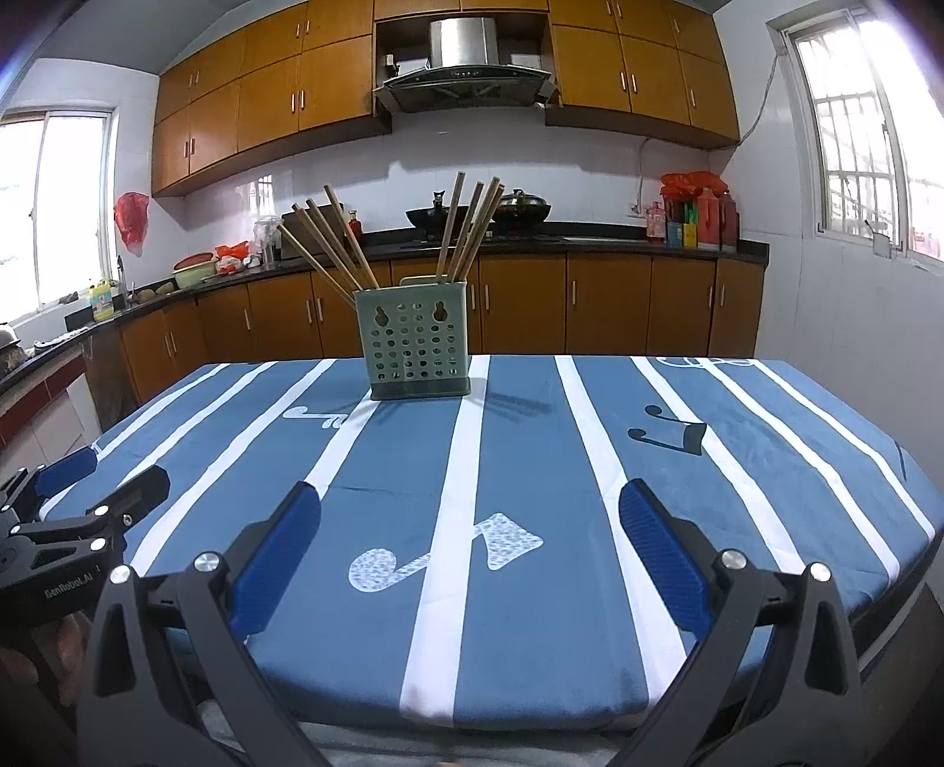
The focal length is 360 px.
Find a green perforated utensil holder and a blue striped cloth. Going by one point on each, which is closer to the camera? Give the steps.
Green perforated utensil holder: at (414, 337), depth ≈ 42.2 cm
Blue striped cloth: at (470, 582), depth ≈ 20.6 cm
Compare the depths: 20.6 < 42.2
Closer: blue striped cloth
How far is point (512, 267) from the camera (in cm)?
146.8
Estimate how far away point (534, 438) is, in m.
0.359
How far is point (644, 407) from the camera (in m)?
0.407
